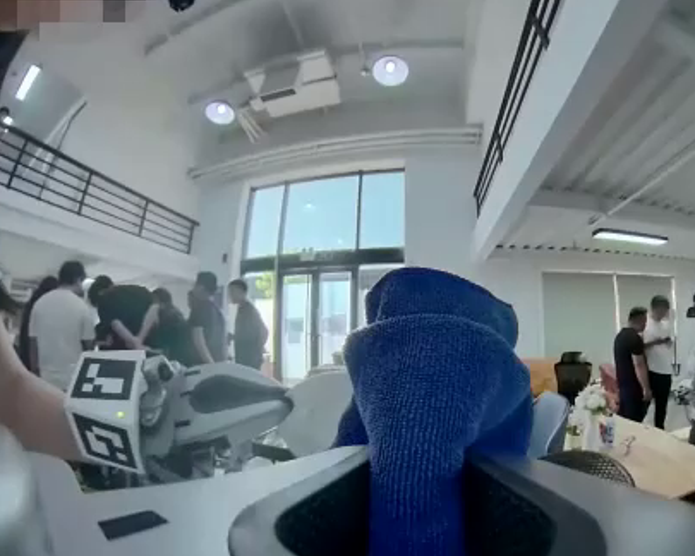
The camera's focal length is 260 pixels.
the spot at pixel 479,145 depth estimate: 434 cm
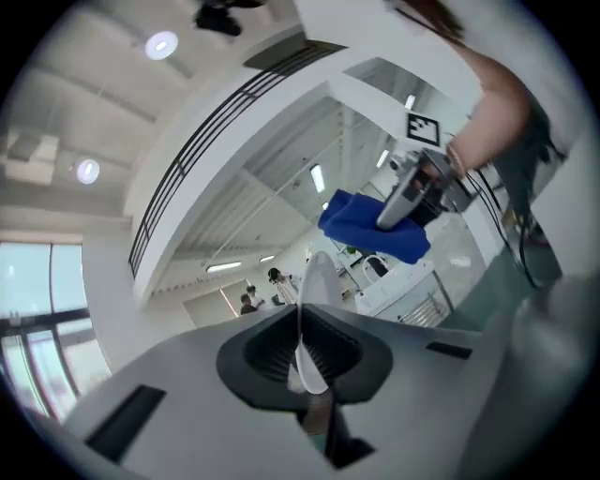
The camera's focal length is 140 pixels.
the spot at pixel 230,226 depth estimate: 271 cm
